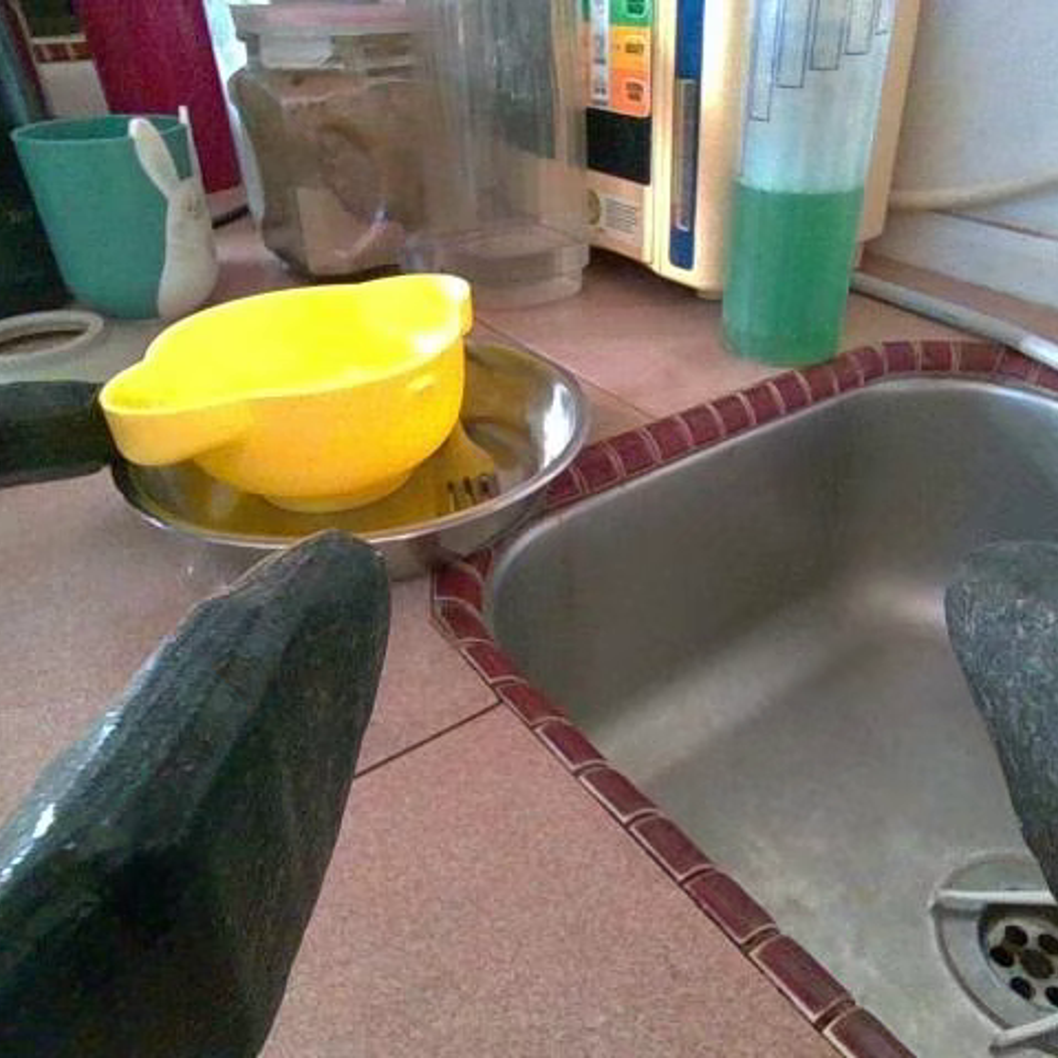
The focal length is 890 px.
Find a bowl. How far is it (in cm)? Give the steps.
Location: (307, 397)
Edges: (110, 425), (462, 381)
Size in pixels = √((462 − 110)² + (425 − 381)²) = 355 px
True size ≈ 11.3 cm
Distance = focal length × true size / size in pixels = 890 × 11.3 / 355 = 28.3 cm
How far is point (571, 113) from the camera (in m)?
0.46
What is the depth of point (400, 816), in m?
0.21
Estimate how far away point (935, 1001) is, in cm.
32.9
